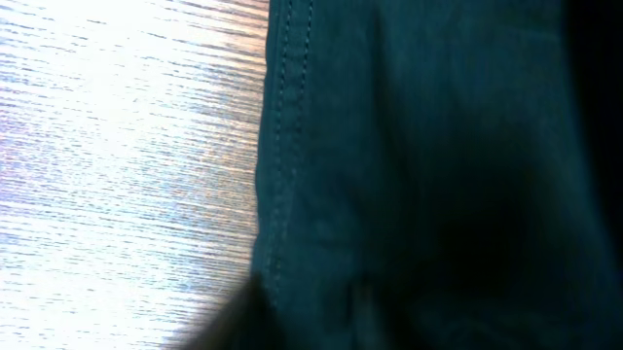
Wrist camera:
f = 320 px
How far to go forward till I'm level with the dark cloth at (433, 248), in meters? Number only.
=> 0.027
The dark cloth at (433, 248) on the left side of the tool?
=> Nope
